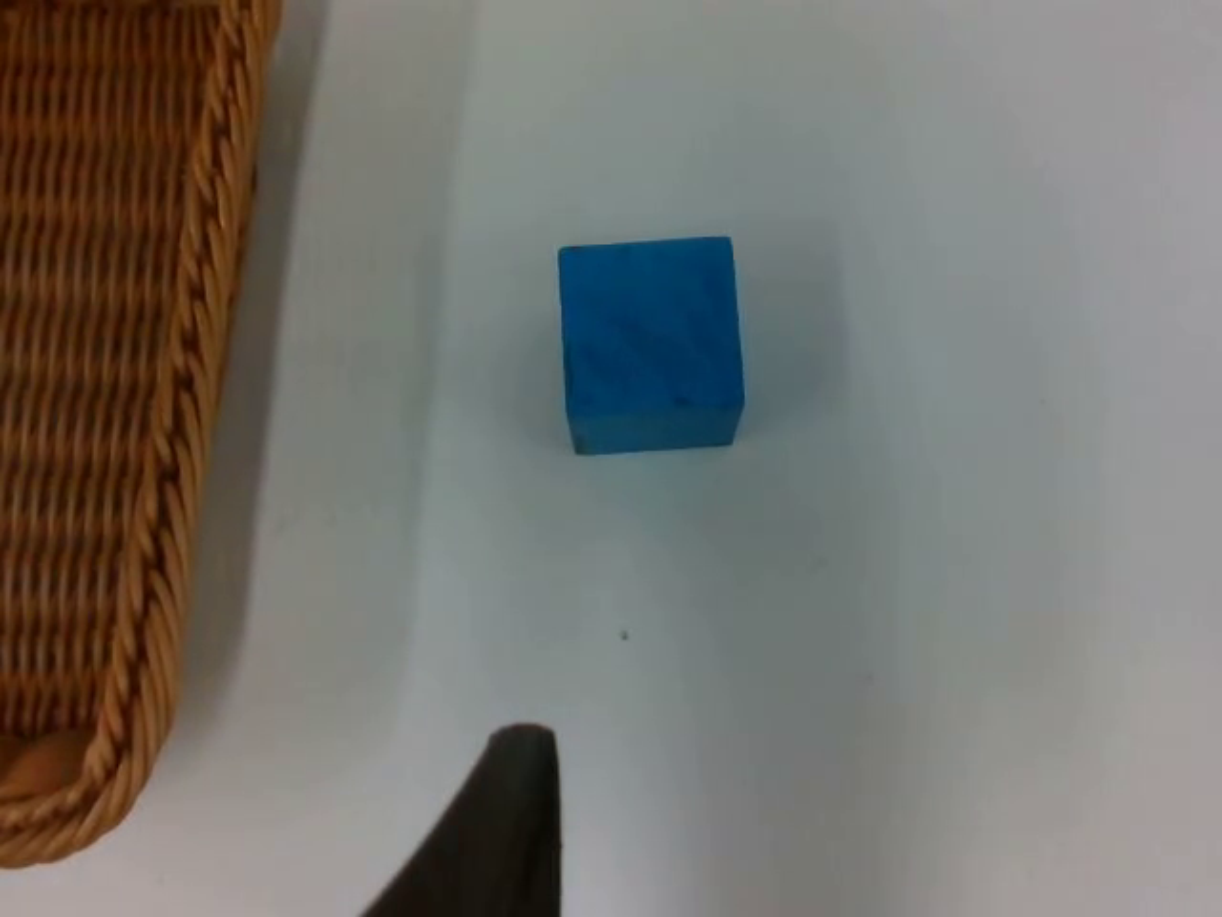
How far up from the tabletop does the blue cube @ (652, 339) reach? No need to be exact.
52 mm
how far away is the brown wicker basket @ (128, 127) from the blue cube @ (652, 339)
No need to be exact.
193 mm
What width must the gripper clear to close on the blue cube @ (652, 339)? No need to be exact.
48 mm
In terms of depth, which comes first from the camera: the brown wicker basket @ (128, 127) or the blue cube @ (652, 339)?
the blue cube
